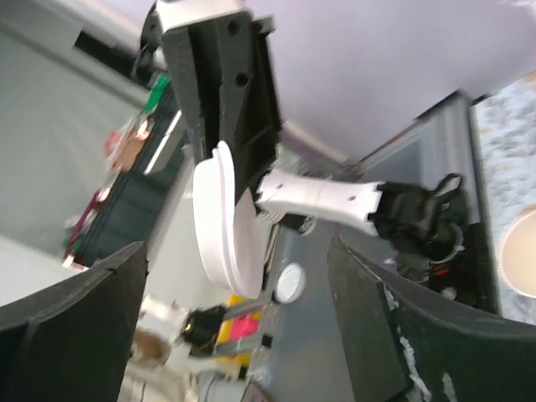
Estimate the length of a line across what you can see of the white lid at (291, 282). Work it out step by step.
Physical size: about 9.9 cm
Edge pixels: (281, 303), (300, 265)
Size in pixels = sqrt((300 - 281)^2 + (303 - 265)^2) = 42 px
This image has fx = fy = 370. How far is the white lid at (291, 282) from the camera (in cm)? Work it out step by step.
Distance = focal length * physical size / size in pixels = 370 * 9.9 / 42 = 87.2 cm
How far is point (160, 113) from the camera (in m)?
2.770
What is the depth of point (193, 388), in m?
1.085
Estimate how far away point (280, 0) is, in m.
0.635
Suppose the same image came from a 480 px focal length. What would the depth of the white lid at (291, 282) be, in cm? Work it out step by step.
Distance = focal length * physical size / size in pixels = 480 * 9.9 / 42 = 113.1 cm
